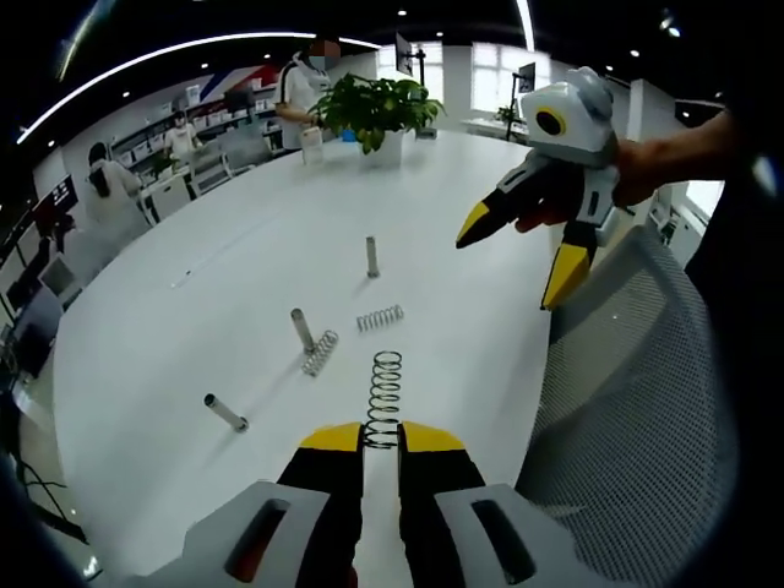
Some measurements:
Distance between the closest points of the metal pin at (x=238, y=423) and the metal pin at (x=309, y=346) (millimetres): 95
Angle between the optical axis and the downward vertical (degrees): 47
